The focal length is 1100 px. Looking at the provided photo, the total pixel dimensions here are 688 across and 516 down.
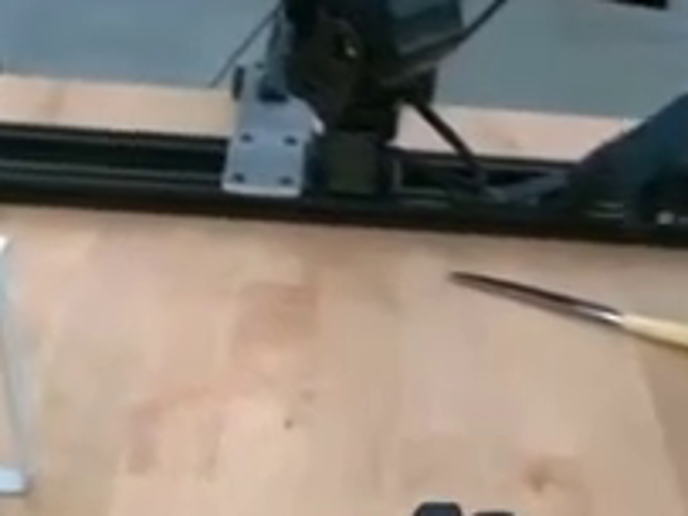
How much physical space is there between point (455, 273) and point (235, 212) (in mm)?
150

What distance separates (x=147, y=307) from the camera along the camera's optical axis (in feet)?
2.10

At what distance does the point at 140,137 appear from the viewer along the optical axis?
2.536 ft

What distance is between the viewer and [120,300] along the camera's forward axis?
2.118ft

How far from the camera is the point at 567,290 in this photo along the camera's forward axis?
0.68m

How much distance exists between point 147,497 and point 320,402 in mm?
110

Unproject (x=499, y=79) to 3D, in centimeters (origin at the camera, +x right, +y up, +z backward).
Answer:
(38.2, 42.9, -272.4)

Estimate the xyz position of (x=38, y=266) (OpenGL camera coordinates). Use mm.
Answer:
(-184, -6, -667)

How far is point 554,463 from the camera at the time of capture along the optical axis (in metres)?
0.56

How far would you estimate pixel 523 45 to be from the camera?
9.463 feet

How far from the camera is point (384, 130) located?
0.72 meters

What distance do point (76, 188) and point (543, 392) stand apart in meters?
0.33

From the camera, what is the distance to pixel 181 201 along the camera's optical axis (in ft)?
2.37

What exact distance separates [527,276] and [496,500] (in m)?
0.20

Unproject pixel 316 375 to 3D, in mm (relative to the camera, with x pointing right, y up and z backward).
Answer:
(-15, -65, -600)

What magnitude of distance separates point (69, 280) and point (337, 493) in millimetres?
230

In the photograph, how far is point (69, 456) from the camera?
0.54 metres

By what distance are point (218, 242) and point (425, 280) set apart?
0.435 feet
